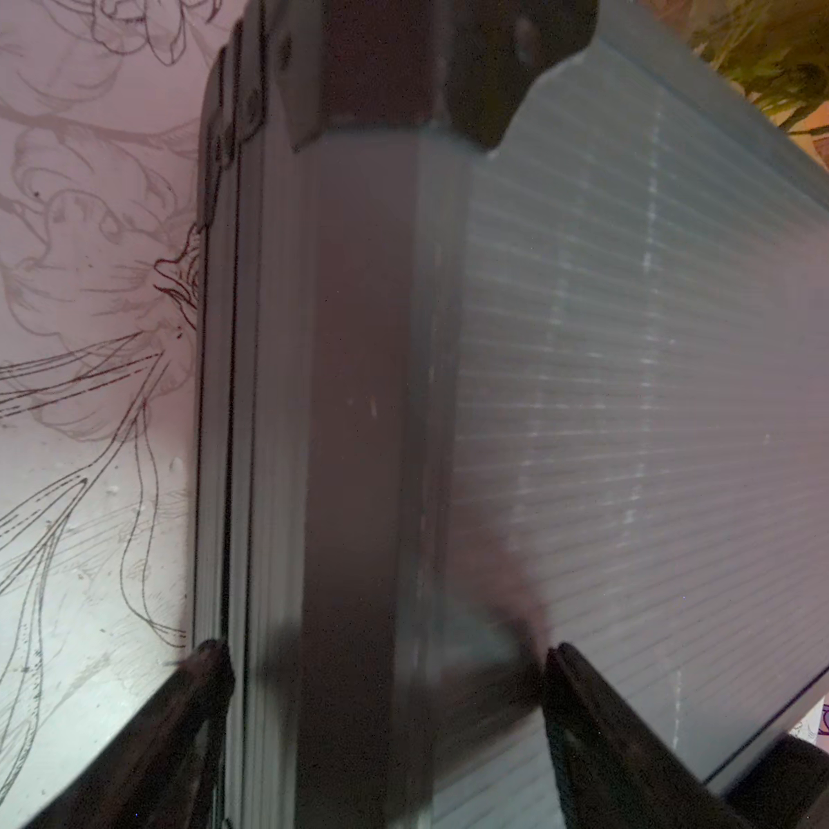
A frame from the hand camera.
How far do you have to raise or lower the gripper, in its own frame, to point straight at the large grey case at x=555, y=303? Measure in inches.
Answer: up by 2.5 inches
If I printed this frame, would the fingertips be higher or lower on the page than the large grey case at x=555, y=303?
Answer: lower
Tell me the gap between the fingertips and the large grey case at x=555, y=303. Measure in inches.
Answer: 3.0 inches
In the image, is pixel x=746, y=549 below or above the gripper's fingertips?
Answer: above
